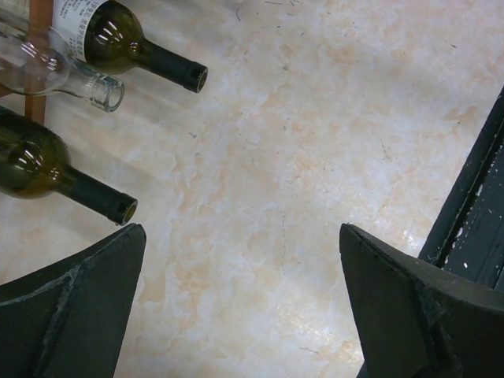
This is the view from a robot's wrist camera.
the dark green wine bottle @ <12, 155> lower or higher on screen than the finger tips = higher
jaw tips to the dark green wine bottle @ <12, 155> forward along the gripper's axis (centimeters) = 13.7
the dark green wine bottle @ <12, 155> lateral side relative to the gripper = left
